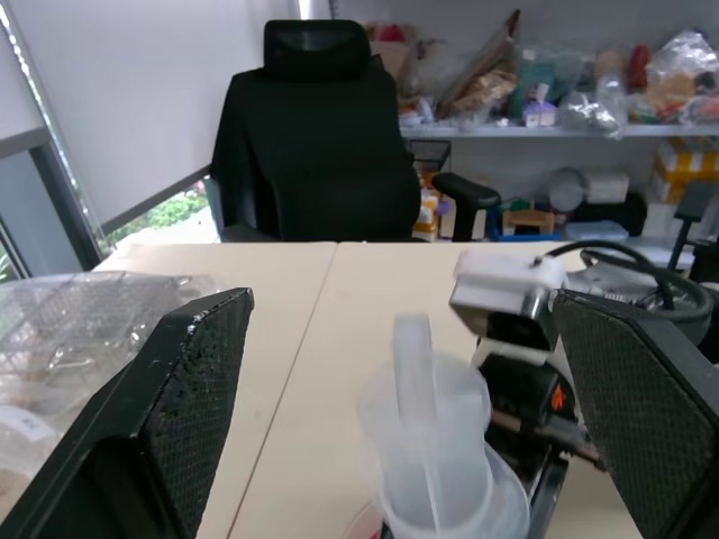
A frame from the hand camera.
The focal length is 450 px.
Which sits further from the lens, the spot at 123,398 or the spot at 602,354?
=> spot at 602,354
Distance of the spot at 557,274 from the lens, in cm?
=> 19.2
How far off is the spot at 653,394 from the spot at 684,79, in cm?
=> 156.8
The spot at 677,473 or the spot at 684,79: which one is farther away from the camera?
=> spot at 684,79
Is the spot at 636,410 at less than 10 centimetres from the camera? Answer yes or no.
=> Yes
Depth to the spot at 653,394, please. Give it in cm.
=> 6.8
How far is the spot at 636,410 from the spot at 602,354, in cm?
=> 1.3
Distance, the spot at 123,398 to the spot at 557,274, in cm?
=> 17.8
